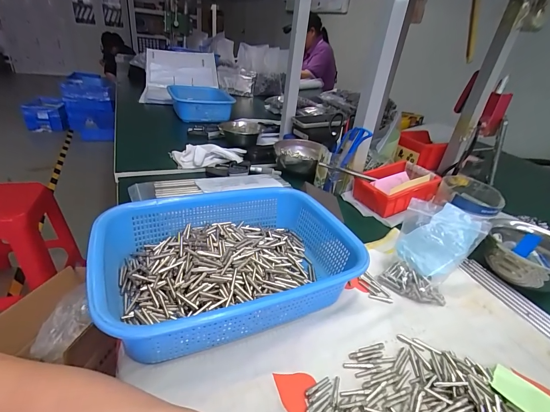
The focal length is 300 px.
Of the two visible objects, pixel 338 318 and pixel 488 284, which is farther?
pixel 488 284

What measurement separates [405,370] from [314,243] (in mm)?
194

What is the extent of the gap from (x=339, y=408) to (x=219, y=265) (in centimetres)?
19.2

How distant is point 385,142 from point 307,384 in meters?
0.56

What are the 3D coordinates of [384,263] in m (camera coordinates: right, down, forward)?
(0.156, 0.082, 0.430)

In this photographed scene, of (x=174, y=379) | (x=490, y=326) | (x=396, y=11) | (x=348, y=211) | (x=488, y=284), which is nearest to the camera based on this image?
(x=174, y=379)

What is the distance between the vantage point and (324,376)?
11.33 inches

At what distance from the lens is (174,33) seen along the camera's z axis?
2053mm

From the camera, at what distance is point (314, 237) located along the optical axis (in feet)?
1.46

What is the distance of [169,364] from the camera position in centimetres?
27.9

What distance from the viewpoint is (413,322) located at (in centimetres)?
35.7

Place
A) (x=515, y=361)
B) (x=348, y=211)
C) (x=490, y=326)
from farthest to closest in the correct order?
1. (x=348, y=211)
2. (x=490, y=326)
3. (x=515, y=361)

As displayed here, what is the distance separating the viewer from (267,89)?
155.1 centimetres

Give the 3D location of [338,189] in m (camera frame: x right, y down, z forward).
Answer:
(0.133, -0.034, 0.623)

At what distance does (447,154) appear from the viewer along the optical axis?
73.8 centimetres

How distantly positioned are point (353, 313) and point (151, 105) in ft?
3.65

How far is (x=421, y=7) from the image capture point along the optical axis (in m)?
0.80

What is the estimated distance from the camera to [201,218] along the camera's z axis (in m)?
0.43

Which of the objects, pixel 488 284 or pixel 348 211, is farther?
pixel 348 211

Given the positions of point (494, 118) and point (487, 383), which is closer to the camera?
point (487, 383)

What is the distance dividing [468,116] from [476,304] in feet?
1.58

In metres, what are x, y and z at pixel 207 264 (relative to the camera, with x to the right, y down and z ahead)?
(-0.081, 0.071, 0.363)

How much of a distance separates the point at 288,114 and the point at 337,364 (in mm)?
665
